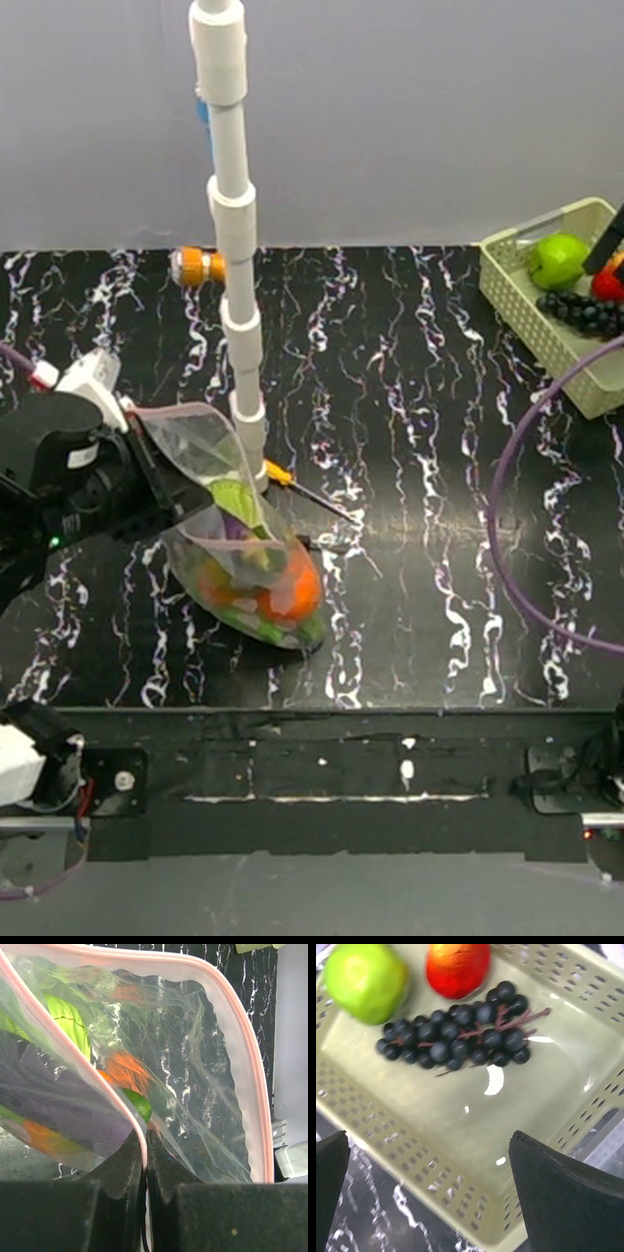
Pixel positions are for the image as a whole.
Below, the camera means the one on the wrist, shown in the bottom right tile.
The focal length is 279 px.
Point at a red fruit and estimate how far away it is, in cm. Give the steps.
Location: (458, 966)
Edges: (426, 971), (489, 971)
Size in pixels = 489 - 426 = 63 px
Physical size ≈ 5.4 cm
Distance from the camera = focal length * physical size / size in pixels = 279 * 5.4 / 63 = 23.9 cm
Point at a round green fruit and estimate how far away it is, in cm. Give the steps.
Location: (367, 979)
Edges: (324, 984), (408, 984)
Size in pixels = 408 - 324 = 84 px
Physical size ≈ 7.4 cm
Distance from the camera = focal length * physical size / size in pixels = 279 * 7.4 / 84 = 24.6 cm
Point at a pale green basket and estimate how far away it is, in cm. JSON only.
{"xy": [416, 1143], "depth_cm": 29.1}
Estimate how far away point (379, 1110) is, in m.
0.30
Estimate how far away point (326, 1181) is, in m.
0.12
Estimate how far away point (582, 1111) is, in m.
0.24
